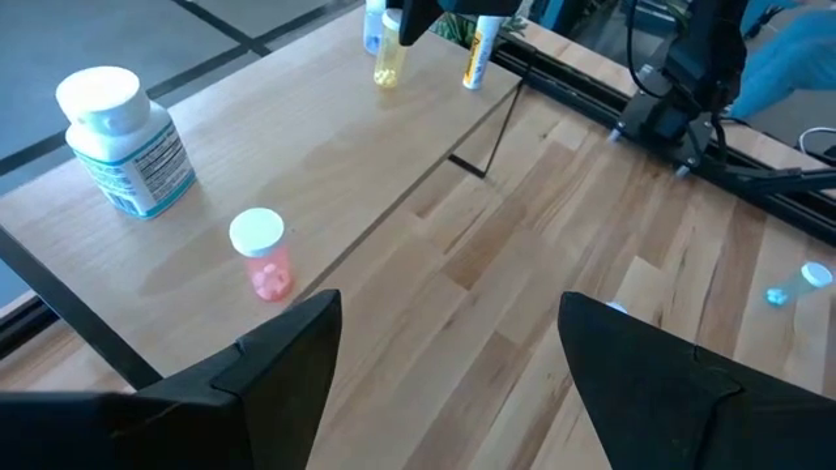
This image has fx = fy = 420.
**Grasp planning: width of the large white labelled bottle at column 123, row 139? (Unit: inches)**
2.1 in.

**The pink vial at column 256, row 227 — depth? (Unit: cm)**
21.2 cm.

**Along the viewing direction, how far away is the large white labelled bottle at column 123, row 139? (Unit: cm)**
23.2 cm.

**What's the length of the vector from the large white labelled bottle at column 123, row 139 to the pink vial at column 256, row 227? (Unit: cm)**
9.8 cm.

